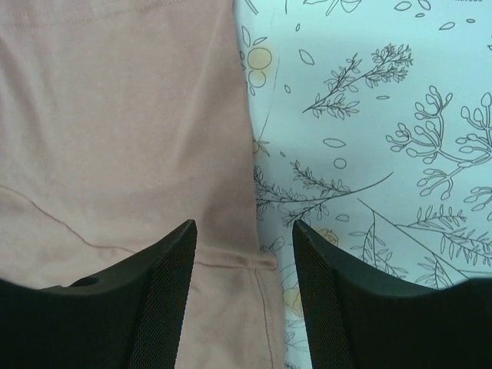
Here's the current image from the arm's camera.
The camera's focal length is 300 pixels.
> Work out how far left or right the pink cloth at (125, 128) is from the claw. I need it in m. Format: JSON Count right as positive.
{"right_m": -0.073}
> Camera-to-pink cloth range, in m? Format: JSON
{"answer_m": 0.184}
